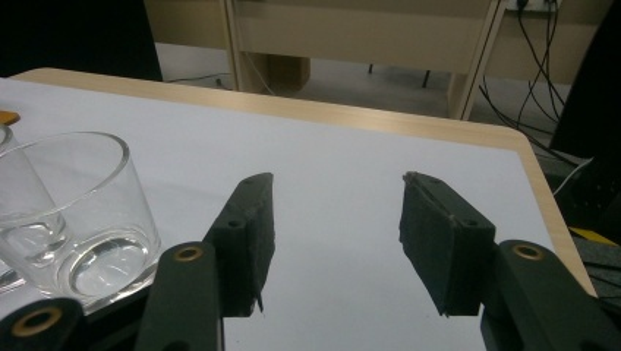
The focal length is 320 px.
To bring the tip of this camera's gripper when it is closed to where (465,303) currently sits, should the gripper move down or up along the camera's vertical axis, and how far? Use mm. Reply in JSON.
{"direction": "down", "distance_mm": 23}

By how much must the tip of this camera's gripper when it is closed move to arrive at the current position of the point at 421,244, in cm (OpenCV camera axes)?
(2.1, 1.2, -2.6)

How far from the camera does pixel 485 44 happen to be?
1.32 meters

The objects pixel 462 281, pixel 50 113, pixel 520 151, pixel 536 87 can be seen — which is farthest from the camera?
pixel 536 87

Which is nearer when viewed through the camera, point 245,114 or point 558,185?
point 245,114

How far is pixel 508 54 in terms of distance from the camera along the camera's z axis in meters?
1.32

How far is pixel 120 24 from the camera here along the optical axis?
4.240 ft

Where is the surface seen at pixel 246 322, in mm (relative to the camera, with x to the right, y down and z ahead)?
(-36, 83, 179)

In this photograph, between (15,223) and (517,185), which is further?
(517,185)

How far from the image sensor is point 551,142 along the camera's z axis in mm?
1221

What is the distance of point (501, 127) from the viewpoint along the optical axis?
395mm

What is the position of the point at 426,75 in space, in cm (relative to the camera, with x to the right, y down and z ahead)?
(82.2, -71.2, 224.3)

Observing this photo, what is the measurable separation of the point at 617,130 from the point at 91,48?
1.96 m

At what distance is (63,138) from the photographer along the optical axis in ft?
0.58

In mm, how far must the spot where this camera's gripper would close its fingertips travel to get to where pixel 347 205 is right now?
145

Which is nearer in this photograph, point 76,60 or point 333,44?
point 76,60

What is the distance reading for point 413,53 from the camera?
1448 millimetres

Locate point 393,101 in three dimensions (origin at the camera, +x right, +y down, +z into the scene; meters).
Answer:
(0.510, -0.459, 1.963)

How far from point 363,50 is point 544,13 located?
2.298 feet

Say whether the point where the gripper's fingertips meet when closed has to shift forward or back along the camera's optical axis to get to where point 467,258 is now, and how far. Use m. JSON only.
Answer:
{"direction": "back", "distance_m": 0.042}

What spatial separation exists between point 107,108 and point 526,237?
0.46m

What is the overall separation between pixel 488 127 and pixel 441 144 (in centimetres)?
11.3

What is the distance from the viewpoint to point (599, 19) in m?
1.16

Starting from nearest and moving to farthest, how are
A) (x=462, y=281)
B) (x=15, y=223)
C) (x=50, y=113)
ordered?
(x=462, y=281)
(x=15, y=223)
(x=50, y=113)

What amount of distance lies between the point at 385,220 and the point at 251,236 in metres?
0.18

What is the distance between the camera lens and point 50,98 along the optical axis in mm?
424

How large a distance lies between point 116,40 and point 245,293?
1580mm
